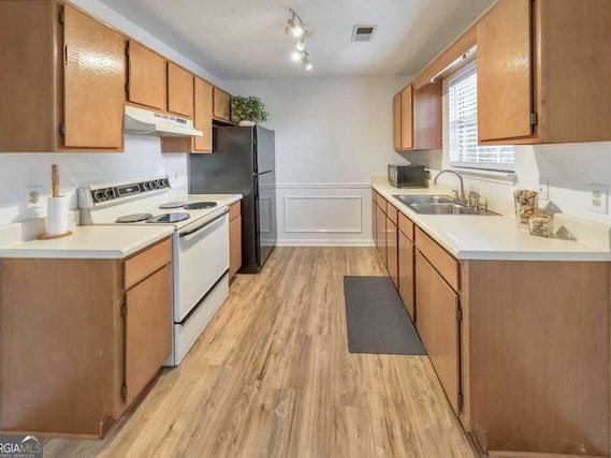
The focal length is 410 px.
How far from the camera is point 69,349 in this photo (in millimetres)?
1869

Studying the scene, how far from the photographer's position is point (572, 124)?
1.61 m

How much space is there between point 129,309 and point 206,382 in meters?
0.69

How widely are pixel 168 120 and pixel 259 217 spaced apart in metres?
1.83

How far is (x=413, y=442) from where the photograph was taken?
1808 mm

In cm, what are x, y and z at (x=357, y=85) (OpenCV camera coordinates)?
(71, -197, 562)

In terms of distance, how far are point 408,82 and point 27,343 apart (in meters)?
5.15

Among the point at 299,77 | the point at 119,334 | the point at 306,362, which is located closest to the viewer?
the point at 119,334

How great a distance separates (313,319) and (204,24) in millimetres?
2527

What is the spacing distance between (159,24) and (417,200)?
268 centimetres

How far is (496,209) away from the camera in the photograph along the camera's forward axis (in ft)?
9.56

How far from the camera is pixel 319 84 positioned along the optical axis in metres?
5.67

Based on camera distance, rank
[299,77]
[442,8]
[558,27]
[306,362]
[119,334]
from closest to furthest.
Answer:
[558,27] → [119,334] → [306,362] → [442,8] → [299,77]

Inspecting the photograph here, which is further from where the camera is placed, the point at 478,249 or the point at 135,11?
the point at 135,11

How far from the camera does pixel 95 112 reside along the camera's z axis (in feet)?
7.00

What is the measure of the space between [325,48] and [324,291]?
2415mm

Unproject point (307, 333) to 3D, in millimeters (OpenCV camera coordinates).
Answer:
(17, 759, 3009)

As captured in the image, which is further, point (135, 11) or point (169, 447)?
point (135, 11)

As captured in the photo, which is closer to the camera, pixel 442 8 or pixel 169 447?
pixel 169 447

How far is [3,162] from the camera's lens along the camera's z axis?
193 centimetres

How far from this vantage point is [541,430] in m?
1.66

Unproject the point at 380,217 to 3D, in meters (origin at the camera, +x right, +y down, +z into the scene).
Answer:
(0.89, -0.14, 4.83)

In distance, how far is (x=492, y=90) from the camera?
207 centimetres
